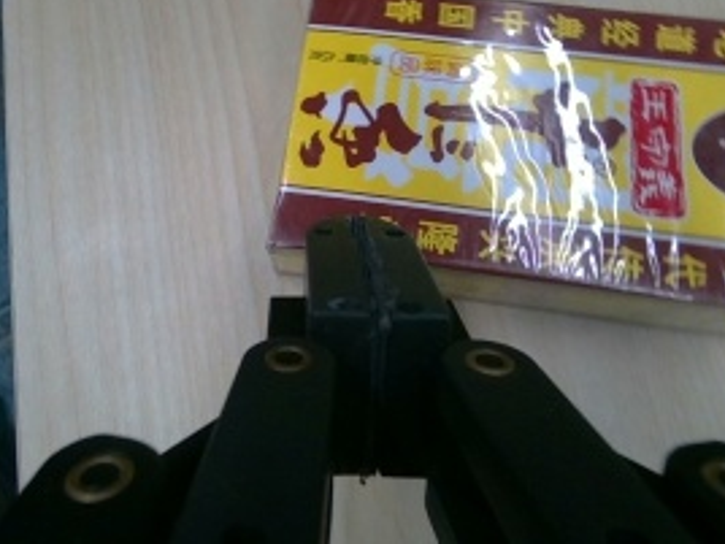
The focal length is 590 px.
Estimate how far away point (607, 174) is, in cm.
10.9
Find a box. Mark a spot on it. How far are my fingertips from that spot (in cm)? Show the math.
Where the fingertips would meet: pixel (340, 264), depth ~ 11.2 cm
Box: pixel (612, 158), depth ~ 10.9 cm
Forward = object depth - fingertip depth = 10.9 - 11.2 = -0.3 cm
Right of the fingertips ~ 5.1 cm
Down from the fingertips ~ -2.0 cm
Straight-line distance = sqrt(forward**2 + right**2 + down**2) = sqrt((-0.3)**2 + 5.1**2 + (-2.0)**2) = 5.5 cm
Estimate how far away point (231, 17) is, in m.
0.154
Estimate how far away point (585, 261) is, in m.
0.105
